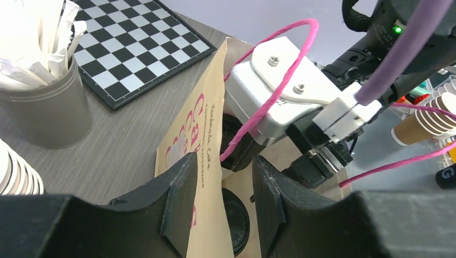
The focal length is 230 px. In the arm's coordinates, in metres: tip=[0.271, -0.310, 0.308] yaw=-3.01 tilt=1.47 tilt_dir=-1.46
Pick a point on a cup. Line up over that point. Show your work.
Cup: pixel (48, 110)
Spot straight below the gripper: (224, 158)
Offset right in the image ≈ -0.201 m
Offset up in the image ≈ 0.125 m
Image right, in the arm's axes = (cos(yaw), sin(yaw)) = (cos(-3.01), sin(-3.01)) = (-0.991, -0.131)
Image up, in the arm's axes = (-sin(yaw), cos(yaw)) = (0.131, -0.991)
Move = offset right × image right + offset up × image up = -0.201 × (-0.991, -0.131) + 0.125 × (0.131, -0.991) = (0.216, -0.098) m
Target = tip + move = (0.271, -0.310) + (0.216, -0.098) = (0.487, -0.408) m
Distance to move = √(0.216² + (-0.098)²) = 0.237 m
Lined up before moving (within 0.02 m)? 0.237 ≥ 0.02, so no
